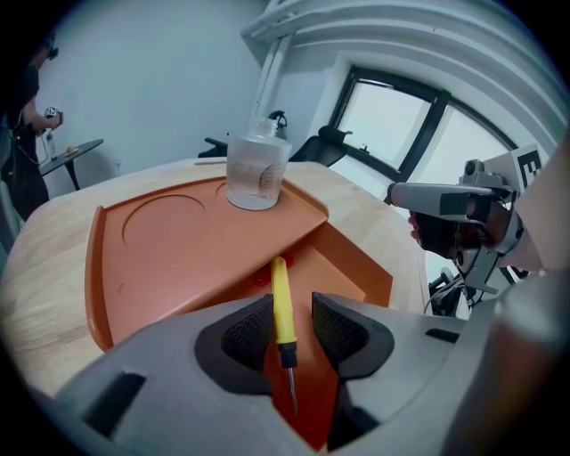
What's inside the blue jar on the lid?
The jar is clear, not blue.
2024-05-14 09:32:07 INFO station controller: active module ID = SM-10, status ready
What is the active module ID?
SM-10
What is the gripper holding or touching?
It has a yellow screwdriver between its black fingers.
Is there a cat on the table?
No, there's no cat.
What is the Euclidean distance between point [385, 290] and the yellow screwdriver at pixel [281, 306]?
12.8 cm
